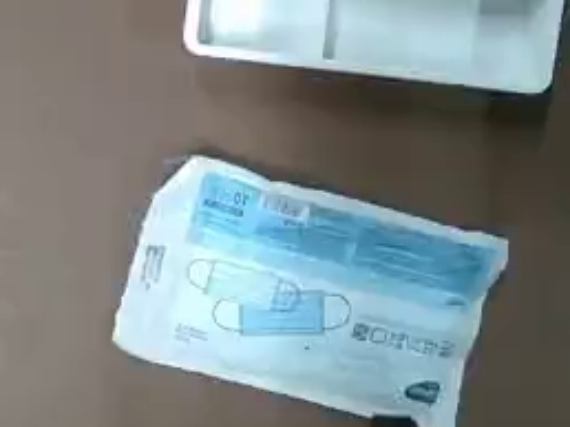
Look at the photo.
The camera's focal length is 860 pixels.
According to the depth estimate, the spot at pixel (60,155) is 56.6cm from the camera.
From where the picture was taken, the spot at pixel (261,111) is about 57.9cm away.
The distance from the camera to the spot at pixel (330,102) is 58.4cm.
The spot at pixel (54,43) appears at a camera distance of 55.3cm.
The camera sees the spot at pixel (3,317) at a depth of 58.0cm.
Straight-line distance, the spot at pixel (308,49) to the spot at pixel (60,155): 18.0cm.
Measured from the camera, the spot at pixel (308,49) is 57.0cm away.
